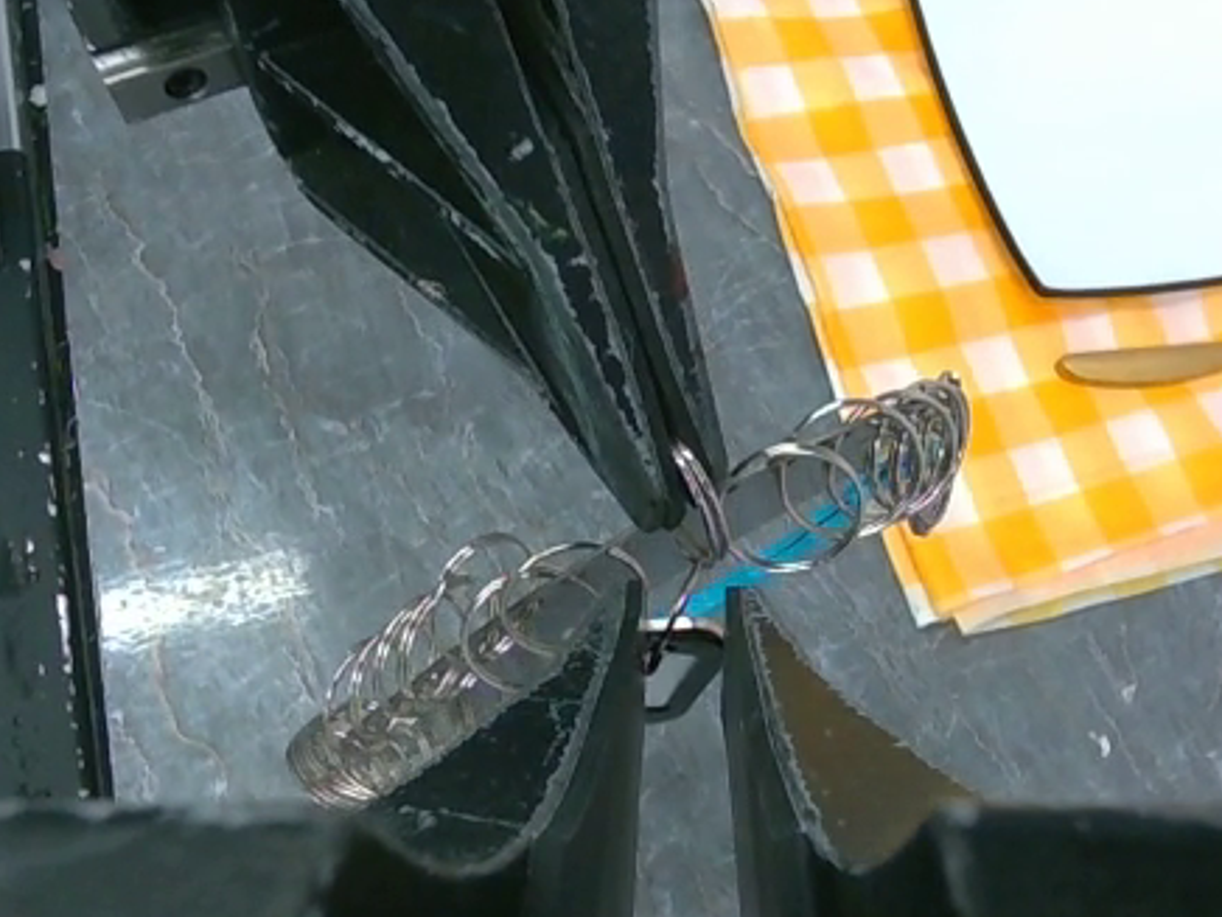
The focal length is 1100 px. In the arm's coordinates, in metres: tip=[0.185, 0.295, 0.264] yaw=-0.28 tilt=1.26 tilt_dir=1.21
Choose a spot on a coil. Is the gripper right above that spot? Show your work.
Coil: pixel (867, 466)
Spot straight below the gripper: (518, 791)
Offset right in the picture: about 0.029 m
Offset up in the picture: about 0.025 m
Picture right, in the arm's axes = (cos(yaw), sin(yaw)) = (cos(-0.28), sin(-0.28)) = (0.961, -0.276)
Picture up, in the arm's axes = (-sin(yaw), cos(yaw)) = (0.276, 0.961)
Move = offset right * picture right + offset up * picture up = 0.029 * (0.961, -0.276) + 0.025 * (0.276, 0.961) = (0.035, 0.016) m
New position = tip + move = (0.185, 0.295) + (0.035, 0.016) = (0.220, 0.311) m
Length of the move = sqrt(0.035^2 + 0.016^2) = 0.038 m
Lined up (within 0.02 m)? 0.038 >= 0.02, so no
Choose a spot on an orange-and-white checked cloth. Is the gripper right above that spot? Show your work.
Orange-and-white checked cloth: pixel (1091, 494)
Spot straight below the gripper: (518, 791)
Offset right in the picture: about 0.233 m
Offset up in the picture: about 0.122 m
Picture right, in the arm's axes = (cos(yaw), sin(yaw)) = (cos(-0.28), sin(-0.28)) = (0.961, -0.276)
Picture up, in the arm's axes = (-sin(yaw), cos(yaw)) = (0.276, 0.961)
Move = offset right * picture right + offset up * picture up = 0.233 * (0.961, -0.276) + 0.122 * (0.276, 0.961) = (0.258, 0.053) m
New position = tip + move = (0.185, 0.295) + (0.258, 0.053) = (0.443, 0.348) m
Length of the move = sqrt(0.258^2 + 0.053^2) = 0.263 m
Lined up (within 0.02 m)? 0.263 >= 0.02, so no
